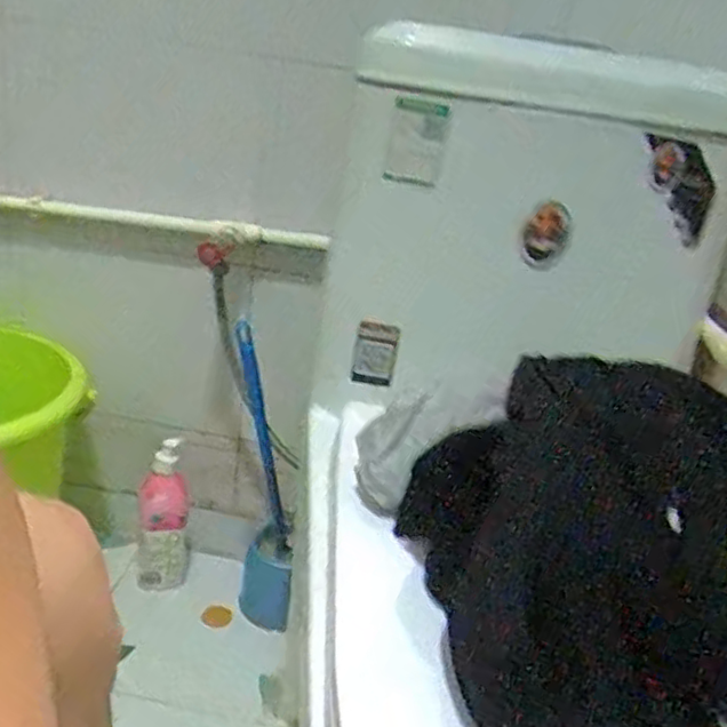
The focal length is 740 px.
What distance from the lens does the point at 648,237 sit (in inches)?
25.65

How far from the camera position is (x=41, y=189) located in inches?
37.36

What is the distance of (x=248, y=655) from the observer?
0.952 metres

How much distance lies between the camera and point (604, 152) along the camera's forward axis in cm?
60.9

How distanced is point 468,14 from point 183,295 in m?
0.476

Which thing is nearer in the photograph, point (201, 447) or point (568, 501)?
point (568, 501)

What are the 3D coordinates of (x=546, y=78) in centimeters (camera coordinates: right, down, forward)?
(14.0, -21.8, 56.7)

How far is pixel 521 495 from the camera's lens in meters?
0.423

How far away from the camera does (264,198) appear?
0.875m

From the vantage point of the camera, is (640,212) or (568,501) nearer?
(568,501)

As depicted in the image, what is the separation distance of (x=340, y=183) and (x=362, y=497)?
15.10 inches

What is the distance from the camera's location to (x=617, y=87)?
565mm

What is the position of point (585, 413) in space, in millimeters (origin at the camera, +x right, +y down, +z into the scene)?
(130, 29, 432)

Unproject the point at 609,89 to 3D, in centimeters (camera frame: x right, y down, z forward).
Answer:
(19.0, -21.2, 57.3)

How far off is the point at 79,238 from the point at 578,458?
0.762m

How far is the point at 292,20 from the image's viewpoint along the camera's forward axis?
708 millimetres

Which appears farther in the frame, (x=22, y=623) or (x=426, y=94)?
(x=426, y=94)

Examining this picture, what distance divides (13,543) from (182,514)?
0.729 m

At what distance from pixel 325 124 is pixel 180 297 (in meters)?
0.314

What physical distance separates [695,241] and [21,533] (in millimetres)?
590

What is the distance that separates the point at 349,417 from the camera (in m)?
0.569

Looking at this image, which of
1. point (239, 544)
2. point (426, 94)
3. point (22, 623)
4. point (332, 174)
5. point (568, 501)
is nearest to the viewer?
point (22, 623)

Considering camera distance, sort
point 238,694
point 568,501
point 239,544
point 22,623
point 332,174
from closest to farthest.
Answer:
1. point 22,623
2. point 568,501
3. point 332,174
4. point 238,694
5. point 239,544
